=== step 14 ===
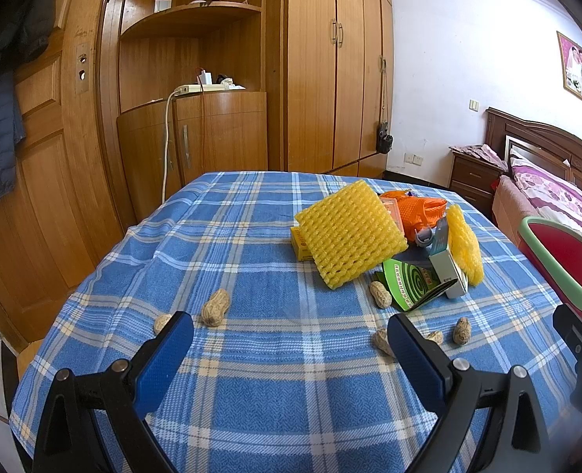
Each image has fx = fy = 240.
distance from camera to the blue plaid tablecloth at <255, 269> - 215 mm
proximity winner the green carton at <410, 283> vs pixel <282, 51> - the green carton at <410, 283>
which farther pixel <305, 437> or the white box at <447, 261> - the white box at <447, 261>
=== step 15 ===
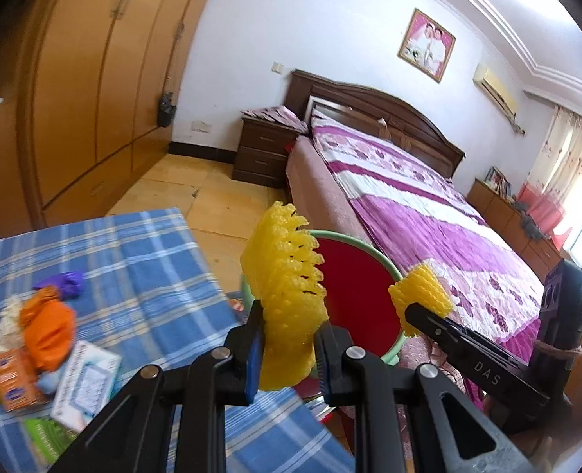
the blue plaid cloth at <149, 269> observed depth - 273 mm
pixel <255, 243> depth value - 129 mm
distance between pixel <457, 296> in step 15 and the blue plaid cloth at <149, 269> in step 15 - 617 mm
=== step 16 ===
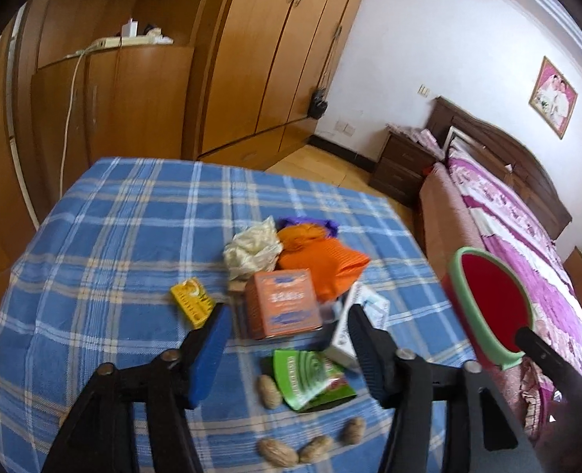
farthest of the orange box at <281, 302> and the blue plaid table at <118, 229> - the blue plaid table
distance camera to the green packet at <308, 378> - 165 mm
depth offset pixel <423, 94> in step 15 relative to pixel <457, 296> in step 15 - 1357 mm
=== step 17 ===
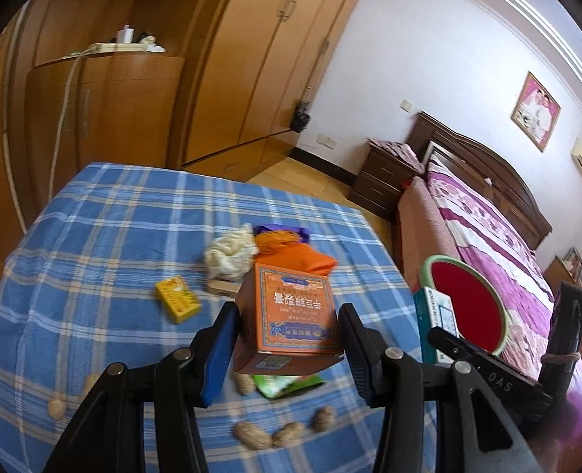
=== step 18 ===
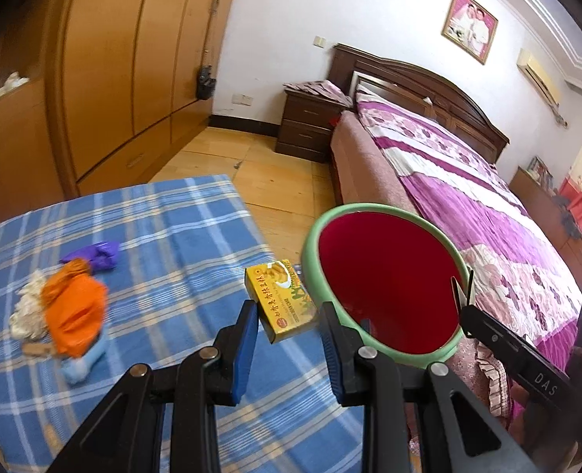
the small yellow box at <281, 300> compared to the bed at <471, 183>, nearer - the small yellow box
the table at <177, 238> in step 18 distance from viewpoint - 262 mm
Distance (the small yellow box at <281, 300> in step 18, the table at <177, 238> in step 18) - 195 mm
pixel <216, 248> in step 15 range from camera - 1184 mm
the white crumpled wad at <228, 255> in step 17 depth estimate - 238 mm
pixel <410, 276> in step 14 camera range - 191 mm
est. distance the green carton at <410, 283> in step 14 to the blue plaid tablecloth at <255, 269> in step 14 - 138 mm
